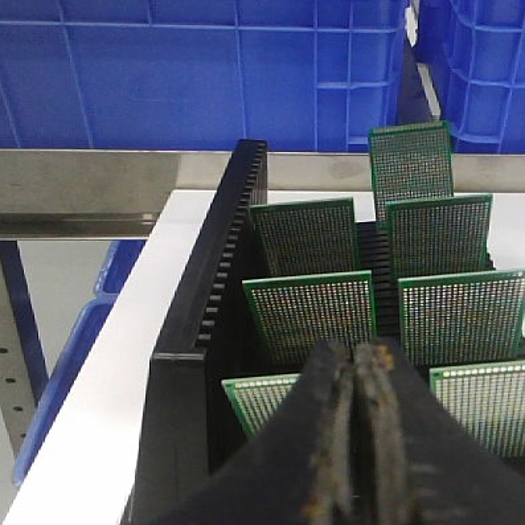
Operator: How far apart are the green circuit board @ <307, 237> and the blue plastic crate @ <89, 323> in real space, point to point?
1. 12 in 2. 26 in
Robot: 2. 26 in
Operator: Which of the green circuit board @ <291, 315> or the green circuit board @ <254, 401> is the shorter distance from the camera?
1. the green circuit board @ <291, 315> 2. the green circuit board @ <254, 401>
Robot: 2. the green circuit board @ <254, 401>
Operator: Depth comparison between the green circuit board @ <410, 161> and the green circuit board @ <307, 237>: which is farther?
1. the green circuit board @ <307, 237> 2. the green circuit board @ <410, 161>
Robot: 2. the green circuit board @ <410, 161>
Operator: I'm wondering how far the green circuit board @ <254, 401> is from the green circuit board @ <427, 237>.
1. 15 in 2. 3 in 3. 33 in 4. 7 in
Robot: 4. 7 in
